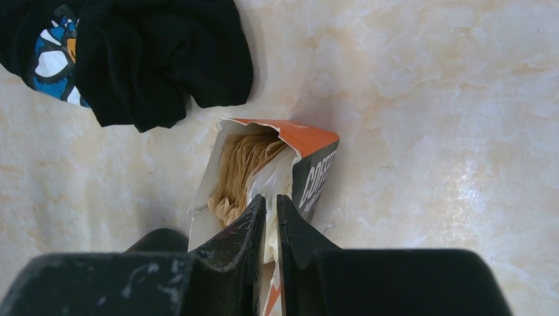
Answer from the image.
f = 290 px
### The box located at (311, 155) right of the gripper?
Yes.

### What advance is still needed to bring the fingertips level with the box located at (311, 155) (m)? Just the number.
0.030

